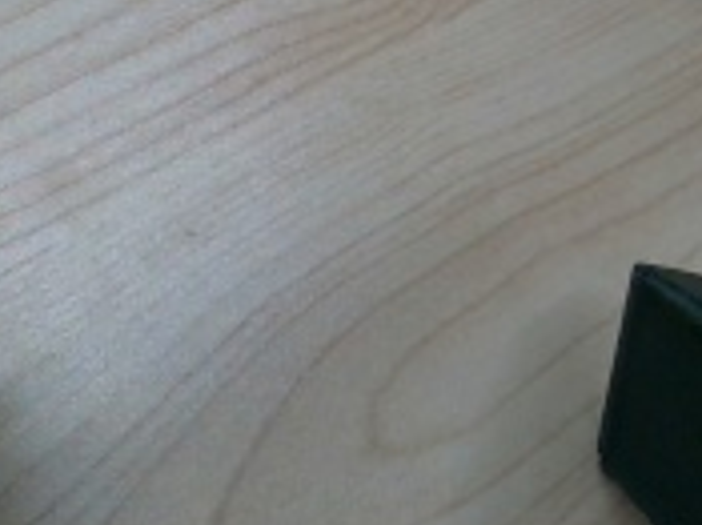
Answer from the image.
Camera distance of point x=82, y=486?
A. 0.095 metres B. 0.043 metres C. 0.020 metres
A. 0.095 metres
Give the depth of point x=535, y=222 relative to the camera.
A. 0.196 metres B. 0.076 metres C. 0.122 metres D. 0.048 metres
C. 0.122 metres
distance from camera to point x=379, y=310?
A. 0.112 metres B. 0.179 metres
A. 0.112 metres
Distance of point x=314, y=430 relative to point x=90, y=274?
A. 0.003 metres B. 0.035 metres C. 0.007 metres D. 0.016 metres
B. 0.035 metres
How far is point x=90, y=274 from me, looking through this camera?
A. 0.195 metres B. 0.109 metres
B. 0.109 metres
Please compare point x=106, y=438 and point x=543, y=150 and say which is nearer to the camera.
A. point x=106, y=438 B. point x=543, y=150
A. point x=106, y=438
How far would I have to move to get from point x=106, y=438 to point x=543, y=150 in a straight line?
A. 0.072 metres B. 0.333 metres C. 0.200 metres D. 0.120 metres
A. 0.072 metres
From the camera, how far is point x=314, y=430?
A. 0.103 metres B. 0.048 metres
A. 0.103 metres
